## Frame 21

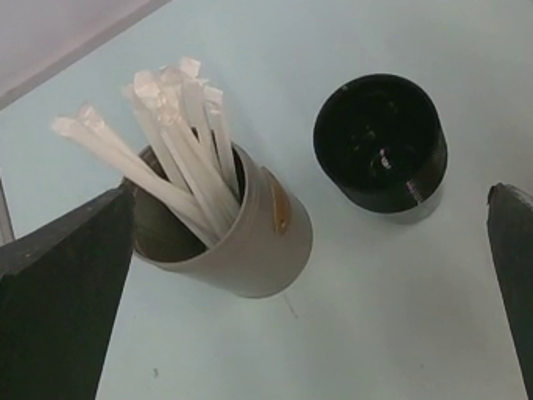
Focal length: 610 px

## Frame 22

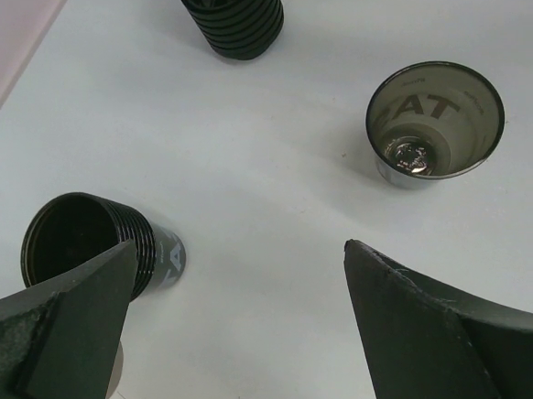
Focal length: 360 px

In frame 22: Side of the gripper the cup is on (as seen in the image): right
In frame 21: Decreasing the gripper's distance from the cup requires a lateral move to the right.
